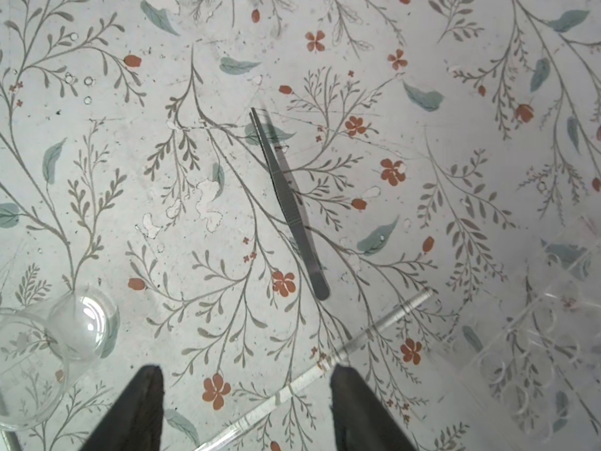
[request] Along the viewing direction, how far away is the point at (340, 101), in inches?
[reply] roughly 9.0 in
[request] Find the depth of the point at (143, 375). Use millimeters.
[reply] roughly 86 mm
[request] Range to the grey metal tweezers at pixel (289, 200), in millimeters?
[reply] roughly 225 mm
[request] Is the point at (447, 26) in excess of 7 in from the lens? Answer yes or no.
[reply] yes
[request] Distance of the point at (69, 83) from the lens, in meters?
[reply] roughly 0.200 m
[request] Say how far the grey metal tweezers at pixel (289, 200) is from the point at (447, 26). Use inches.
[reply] roughly 5.9 in
